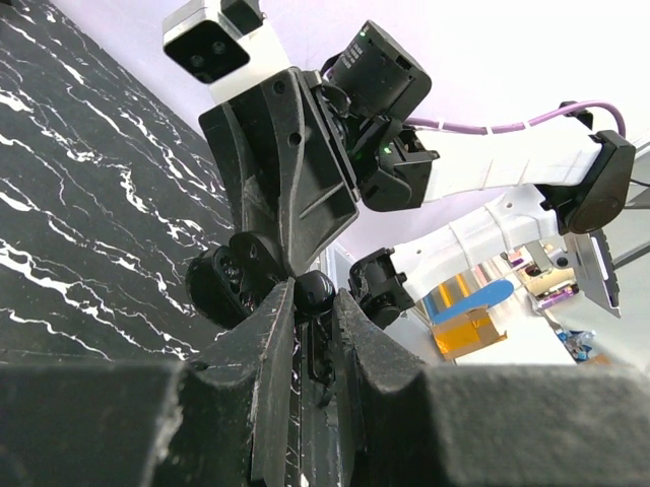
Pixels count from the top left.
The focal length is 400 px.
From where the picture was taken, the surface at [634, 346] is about 217.7 centimetres away.
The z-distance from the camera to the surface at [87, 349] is 29.7 centimetres.
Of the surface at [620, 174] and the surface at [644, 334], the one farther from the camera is the surface at [644, 334].
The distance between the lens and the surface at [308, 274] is 14.5 centimetres.
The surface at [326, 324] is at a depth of 56.2 centimetres.
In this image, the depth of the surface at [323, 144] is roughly 24.6 centimetres.
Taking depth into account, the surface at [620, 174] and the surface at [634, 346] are 237.7 centimetres apart.
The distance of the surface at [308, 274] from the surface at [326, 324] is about 43.0 centimetres.
